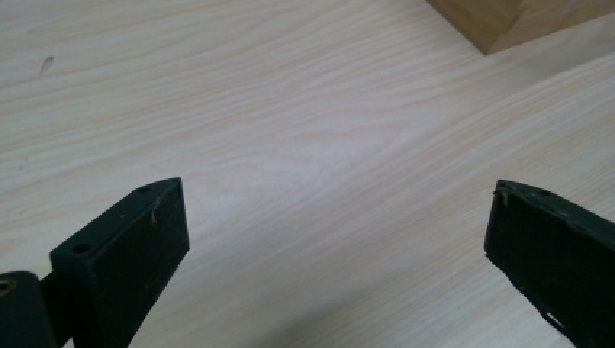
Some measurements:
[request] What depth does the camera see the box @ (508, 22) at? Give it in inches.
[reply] 8.4 inches
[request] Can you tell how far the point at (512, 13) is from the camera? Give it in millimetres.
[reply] 209 millimetres
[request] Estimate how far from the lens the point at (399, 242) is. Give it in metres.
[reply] 0.160 metres
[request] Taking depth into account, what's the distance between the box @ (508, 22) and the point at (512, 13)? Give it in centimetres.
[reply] 0.6 centimetres
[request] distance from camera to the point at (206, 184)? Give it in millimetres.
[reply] 171 millimetres
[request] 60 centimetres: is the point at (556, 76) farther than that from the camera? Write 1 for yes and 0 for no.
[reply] 0
